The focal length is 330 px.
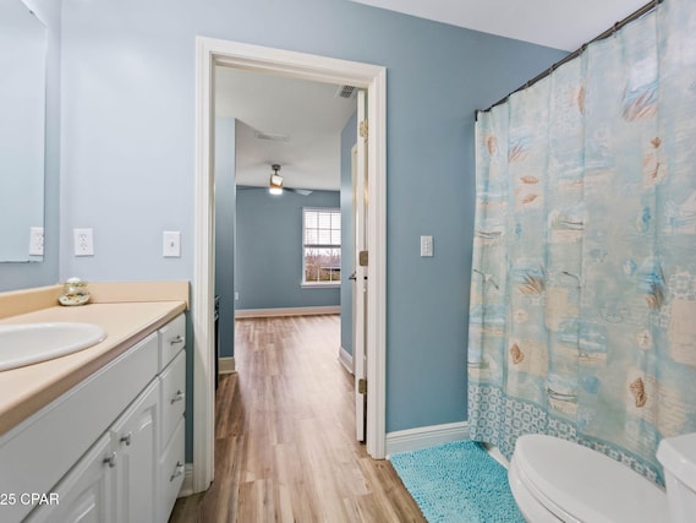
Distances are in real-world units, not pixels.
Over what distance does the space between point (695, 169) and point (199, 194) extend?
1760 mm

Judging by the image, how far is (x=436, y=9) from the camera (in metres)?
1.71

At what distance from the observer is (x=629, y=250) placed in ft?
3.46

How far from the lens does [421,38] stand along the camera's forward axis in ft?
5.82

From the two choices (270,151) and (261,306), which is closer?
(270,151)

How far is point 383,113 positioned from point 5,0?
1484 millimetres

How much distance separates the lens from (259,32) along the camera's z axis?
1579 mm

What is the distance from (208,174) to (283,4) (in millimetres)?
913

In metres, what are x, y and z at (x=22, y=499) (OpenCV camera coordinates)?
(-0.48, 0.35, 0.50)

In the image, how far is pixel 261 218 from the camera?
20.2ft

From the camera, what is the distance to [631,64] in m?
1.05

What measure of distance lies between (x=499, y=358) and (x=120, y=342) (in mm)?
1601

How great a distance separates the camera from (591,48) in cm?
117

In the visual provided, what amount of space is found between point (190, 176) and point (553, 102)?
5.31 feet

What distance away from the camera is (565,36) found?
1.90 meters

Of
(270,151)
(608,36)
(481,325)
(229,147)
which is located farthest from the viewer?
(270,151)

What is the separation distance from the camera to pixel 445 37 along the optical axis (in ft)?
5.93

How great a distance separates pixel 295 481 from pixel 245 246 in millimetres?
4977

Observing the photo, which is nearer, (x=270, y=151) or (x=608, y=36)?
(x=608, y=36)

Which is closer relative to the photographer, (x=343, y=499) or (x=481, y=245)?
(x=343, y=499)

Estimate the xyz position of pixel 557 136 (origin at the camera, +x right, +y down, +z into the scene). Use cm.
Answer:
(87, -52, 131)

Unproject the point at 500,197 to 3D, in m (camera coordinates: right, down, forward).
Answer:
(0.79, -0.33, 1.64)

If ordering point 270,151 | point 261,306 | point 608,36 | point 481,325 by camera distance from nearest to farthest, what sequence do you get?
point 608,36 → point 481,325 → point 270,151 → point 261,306
